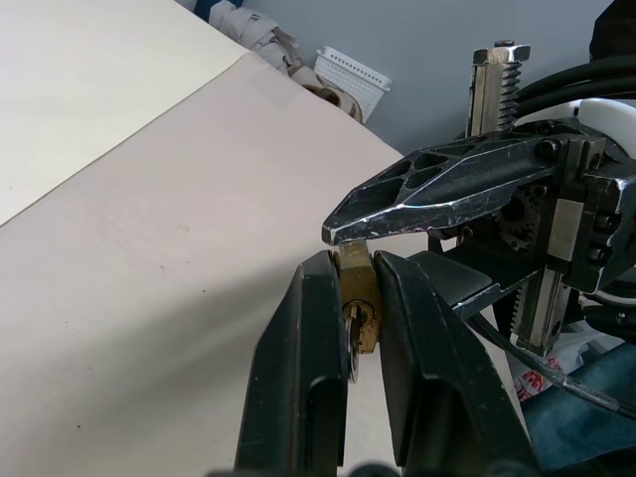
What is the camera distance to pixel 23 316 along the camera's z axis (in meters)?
0.171

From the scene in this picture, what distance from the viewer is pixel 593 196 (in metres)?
0.112

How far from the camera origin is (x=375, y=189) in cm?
9.9

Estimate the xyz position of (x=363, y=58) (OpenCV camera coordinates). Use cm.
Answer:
(11.0, -44.8, 95.8)

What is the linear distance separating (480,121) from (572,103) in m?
0.035

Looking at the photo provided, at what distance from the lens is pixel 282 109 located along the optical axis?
0.464 meters

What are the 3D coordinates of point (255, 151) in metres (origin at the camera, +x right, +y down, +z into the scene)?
(-0.059, -0.084, 0.372)

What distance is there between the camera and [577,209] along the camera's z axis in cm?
11.5

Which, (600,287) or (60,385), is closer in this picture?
(600,287)

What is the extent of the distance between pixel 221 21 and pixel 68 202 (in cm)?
86.3

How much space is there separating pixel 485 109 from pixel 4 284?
21.2 cm

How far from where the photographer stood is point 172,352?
0.199 meters

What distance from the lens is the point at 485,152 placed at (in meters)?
0.106

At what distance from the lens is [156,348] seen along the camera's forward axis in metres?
0.196

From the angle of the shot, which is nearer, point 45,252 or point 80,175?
point 45,252

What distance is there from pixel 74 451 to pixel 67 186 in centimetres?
14.8

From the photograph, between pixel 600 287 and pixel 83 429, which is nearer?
pixel 600 287
